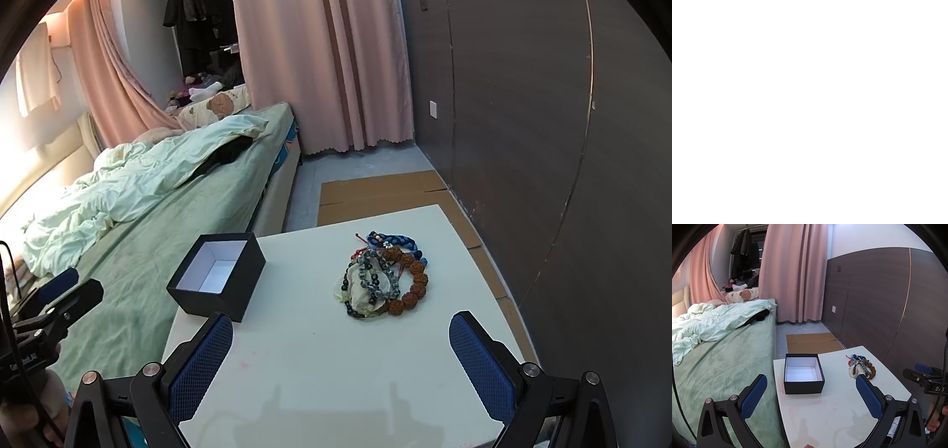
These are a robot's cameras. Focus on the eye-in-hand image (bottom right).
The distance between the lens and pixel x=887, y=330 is 26.0 in.
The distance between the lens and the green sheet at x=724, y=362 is 12.9 in.
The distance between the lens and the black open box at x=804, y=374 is 13.4 in.
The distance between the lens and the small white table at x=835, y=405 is 9.9 in.
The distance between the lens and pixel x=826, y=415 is 8.8 in.
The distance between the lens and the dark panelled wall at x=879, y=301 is 27.5 in.
